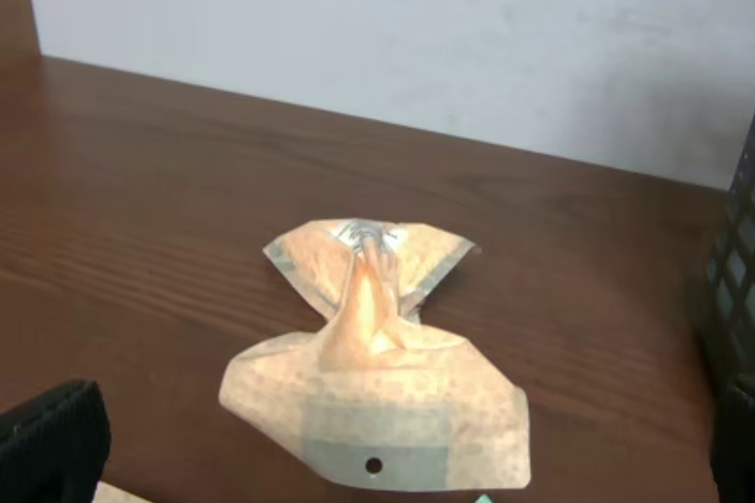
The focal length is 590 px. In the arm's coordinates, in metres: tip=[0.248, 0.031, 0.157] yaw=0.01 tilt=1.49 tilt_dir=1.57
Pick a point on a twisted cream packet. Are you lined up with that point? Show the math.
Twisted cream packet: at (376, 396)
Where the gripper would land if lowered vertically: below the image
Offset right in the image ≈ 0.013 m
Offset up in the image ≈ 0.118 m
Image right, in the arm's axes = (cos(yaw), sin(yaw)) = (cos(0.01), sin(0.01)) = (1.000, 0.010)
Image up, in the arm's axes = (-sin(yaw), cos(yaw)) = (-0.010, 1.000)
Move = offset right · image right + offset up · image up = 0.013 · (1.000, 0.010) + 0.118 · (-0.010, 1.000) = (0.012, 0.118) m
Goal = tip + move = (0.248, 0.031) + (0.012, 0.118) = (0.260, 0.149) m
Length of the move = √(0.012² + 0.118²) = 0.119 m
Lined up (within 0.02 m)? 0.119 ≥ 0.02, so no
